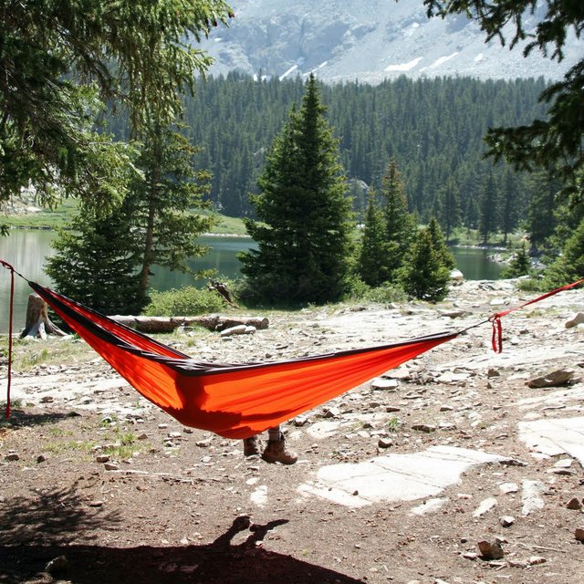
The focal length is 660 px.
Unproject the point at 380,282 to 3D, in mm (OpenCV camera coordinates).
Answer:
(3959, -426, 29297)

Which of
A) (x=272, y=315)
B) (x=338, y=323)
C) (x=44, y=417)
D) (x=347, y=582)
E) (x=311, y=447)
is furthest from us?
(x=272, y=315)

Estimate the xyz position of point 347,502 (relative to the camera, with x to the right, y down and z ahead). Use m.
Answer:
(0.38, 1.46, 4.56)

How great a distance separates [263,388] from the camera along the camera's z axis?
4121 mm

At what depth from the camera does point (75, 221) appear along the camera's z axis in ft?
68.0

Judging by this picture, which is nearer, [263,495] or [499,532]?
[499,532]

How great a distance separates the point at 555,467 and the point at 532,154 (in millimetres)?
2455

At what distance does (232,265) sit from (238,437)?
156 ft

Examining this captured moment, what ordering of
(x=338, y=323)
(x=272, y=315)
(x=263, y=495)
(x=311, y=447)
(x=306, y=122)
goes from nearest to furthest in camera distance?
(x=263, y=495) → (x=311, y=447) → (x=338, y=323) → (x=272, y=315) → (x=306, y=122)

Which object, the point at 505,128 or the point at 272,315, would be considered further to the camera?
the point at 272,315

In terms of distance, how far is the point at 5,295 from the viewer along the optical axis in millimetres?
29188

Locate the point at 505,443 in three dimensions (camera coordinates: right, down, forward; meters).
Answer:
(1.75, 1.24, 5.38)

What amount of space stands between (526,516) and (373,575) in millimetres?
1156

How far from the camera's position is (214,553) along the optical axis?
3930 millimetres

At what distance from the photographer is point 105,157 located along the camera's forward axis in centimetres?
701

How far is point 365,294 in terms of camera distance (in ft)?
71.6

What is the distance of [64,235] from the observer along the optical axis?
68.1 ft

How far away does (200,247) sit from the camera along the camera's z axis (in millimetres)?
22812

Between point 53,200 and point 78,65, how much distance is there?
5.11 ft

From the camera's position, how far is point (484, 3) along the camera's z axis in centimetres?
544

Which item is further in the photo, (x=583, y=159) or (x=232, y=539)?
(x=583, y=159)

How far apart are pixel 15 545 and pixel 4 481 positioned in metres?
1.27

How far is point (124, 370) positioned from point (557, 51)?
458 cm
